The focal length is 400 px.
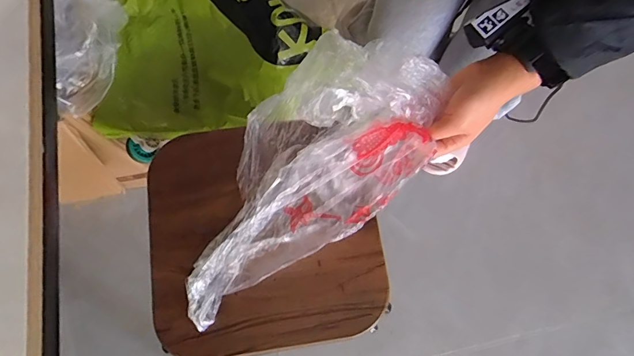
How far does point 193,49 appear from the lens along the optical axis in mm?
637

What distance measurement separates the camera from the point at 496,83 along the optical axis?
1.317 feet

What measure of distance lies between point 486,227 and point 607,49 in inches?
23.73

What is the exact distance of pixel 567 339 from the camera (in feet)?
2.903

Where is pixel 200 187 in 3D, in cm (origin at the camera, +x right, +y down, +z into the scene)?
(-14.0, 1.1, 48.2)

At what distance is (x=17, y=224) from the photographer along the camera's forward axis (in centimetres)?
14.4

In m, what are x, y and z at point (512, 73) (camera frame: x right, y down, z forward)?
(0.194, -0.104, 0.397)

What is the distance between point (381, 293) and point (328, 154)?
17.0cm

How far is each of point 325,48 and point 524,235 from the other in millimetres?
729

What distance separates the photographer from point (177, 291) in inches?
17.65

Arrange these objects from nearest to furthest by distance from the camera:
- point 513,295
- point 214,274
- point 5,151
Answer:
point 5,151 < point 214,274 < point 513,295

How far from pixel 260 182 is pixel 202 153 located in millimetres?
86

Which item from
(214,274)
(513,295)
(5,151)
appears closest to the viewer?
(5,151)

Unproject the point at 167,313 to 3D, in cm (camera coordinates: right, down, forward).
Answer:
(-16.7, 15.2, 44.6)

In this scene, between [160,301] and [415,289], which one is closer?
[160,301]

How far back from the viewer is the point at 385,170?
438mm

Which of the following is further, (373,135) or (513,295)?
(513,295)

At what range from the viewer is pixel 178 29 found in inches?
25.30

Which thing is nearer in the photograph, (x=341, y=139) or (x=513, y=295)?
(x=341, y=139)

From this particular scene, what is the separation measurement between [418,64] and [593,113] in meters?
0.798

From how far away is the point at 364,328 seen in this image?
449 millimetres

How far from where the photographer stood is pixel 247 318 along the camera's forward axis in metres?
0.444

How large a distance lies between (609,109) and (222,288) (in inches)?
40.32
